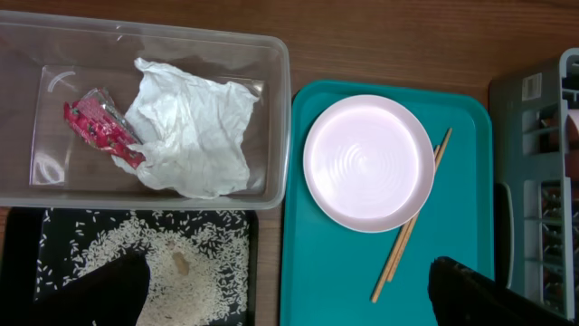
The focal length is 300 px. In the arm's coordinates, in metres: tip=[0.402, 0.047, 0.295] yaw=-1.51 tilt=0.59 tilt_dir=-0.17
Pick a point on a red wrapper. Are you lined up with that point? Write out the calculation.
Red wrapper: pixel (97, 122)
Going straight down, the gripper lands at: (255, 216)
Gap right in the picture ≈ -0.189 m
Gap up in the picture ≈ 0.110 m
Picture right, in the arm's axes = (cos(yaw), sin(yaw)) = (cos(-1.51), sin(-1.51)) = (0.061, -0.998)
Picture up, in the arm's axes = (-sin(yaw), cos(yaw)) = (0.998, 0.061)
Move = gap right · picture right + gap up · picture up = -0.189 · (0.061, -0.998) + 0.110 · (0.998, 0.061) = (0.098, 0.195) m
Target = tip + move = (0.402, 0.047) + (0.098, 0.195) = (0.500, 0.242) m
Length of the move = √(0.098² + 0.195²) = 0.218 m
Lined up (within 0.02 m)? 0.218 ≥ 0.02, so no
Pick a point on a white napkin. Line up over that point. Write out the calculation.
White napkin: pixel (187, 114)
Going straight down, the gripper lands at: (255, 216)
Gap right in the picture ≈ -0.089 m
Gap up in the picture ≈ 0.129 m
Picture right, in the arm's axes = (cos(yaw), sin(yaw)) = (cos(-1.51), sin(-1.51)) = (0.061, -0.998)
Picture up, in the arm's axes = (-sin(yaw), cos(yaw)) = (0.998, 0.061)
Move = gap right · picture right + gap up · picture up = -0.089 · (0.061, -0.998) + 0.129 · (0.998, 0.061) = (0.123, 0.097) m
Target = tip + move = (0.402, 0.047) + (0.123, 0.097) = (0.525, 0.144) m
Length of the move = √(0.123² + 0.097²) = 0.157 m
Already lined up (within 0.02 m)? 0.157 ≥ 0.02, so no
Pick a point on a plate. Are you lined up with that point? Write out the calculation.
Plate: pixel (368, 158)
Going straight down, the gripper lands at: (255, 216)
Gap right in the picture ≈ 0.157 m
Gap up in the picture ≈ 0.082 m
Picture right, in the arm's axes = (cos(yaw), sin(yaw)) = (cos(-1.51), sin(-1.51)) = (0.061, -0.998)
Picture up, in the arm's axes = (-sin(yaw), cos(yaw)) = (0.998, 0.061)
Move = gap right · picture right + gap up · picture up = 0.157 · (0.061, -0.998) + 0.082 · (0.998, 0.061) = (0.091, -0.152) m
Target = tip + move = (0.402, 0.047) + (0.091, -0.152) = (0.493, -0.105) m
Length of the move = √(0.091² + (-0.152)²) = 0.177 m
Lined up (within 0.02 m)? 0.177 ≥ 0.02, so no
